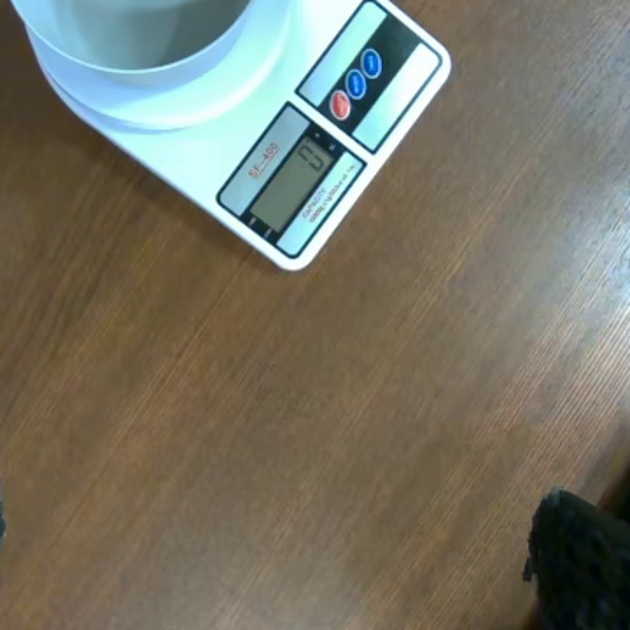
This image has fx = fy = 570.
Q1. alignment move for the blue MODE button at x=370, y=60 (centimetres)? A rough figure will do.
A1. 5 cm right, 6 cm up

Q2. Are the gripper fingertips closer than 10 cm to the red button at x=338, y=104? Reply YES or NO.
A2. NO

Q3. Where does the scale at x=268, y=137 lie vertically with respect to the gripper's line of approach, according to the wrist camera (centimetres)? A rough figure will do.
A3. 2 cm up

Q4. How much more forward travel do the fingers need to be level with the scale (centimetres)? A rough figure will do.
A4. 25 cm

